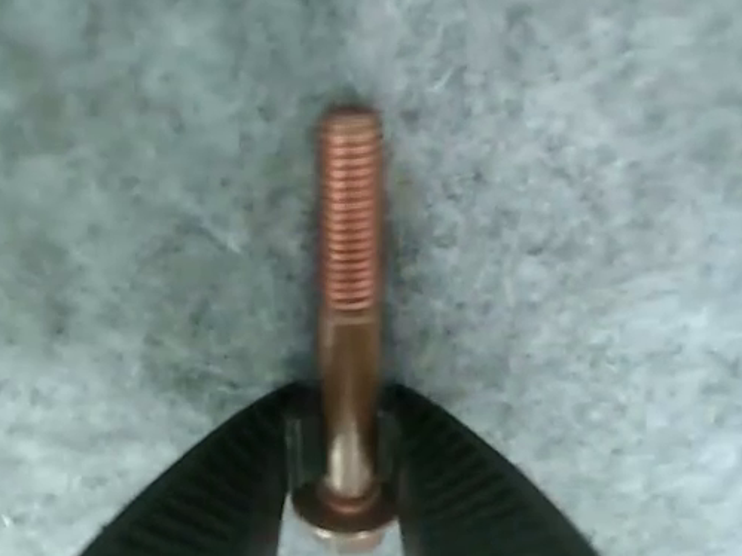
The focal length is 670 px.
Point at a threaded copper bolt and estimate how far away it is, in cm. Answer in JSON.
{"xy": [348, 509], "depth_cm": 11.0}
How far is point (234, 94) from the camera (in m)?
0.090
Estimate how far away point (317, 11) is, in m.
0.086
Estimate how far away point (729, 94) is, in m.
0.097
